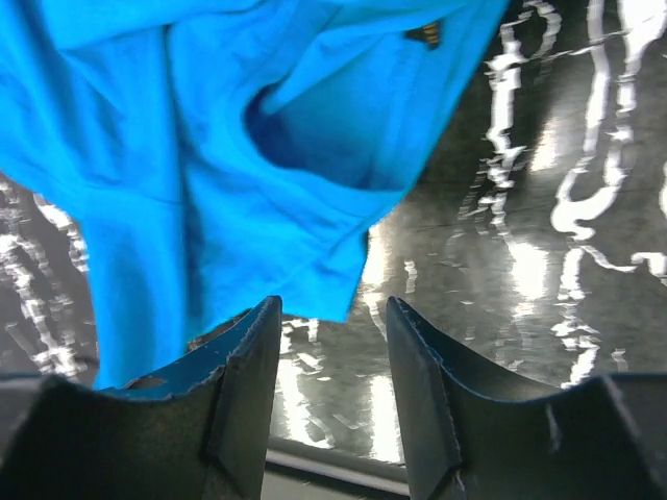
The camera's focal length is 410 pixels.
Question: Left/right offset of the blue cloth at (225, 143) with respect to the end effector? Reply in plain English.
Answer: 0.056 meters left.

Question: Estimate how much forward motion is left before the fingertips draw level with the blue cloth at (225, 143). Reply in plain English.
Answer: Around 0.100 meters forward.

